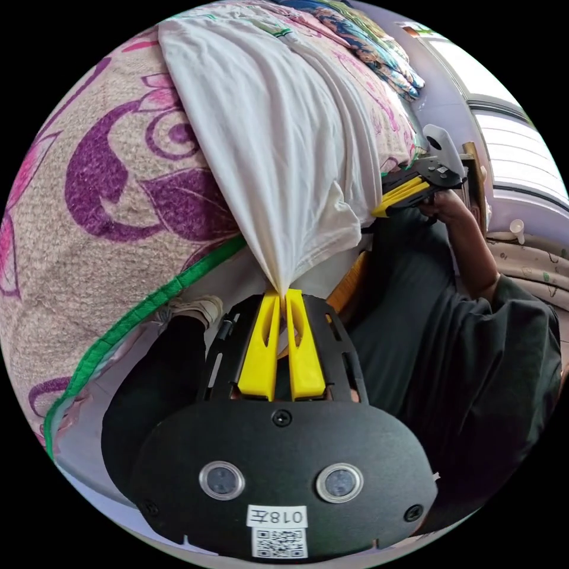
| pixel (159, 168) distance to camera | 8.1 centimetres |
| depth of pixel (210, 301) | 68.3 centimetres |
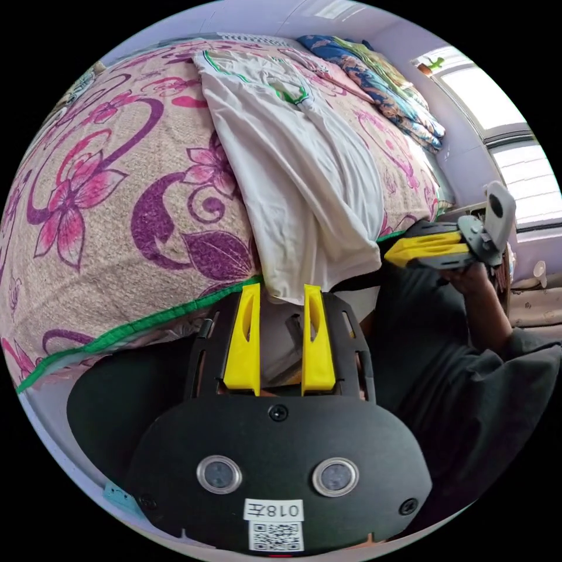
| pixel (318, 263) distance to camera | 28.3 centimetres |
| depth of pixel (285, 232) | 23.4 centimetres |
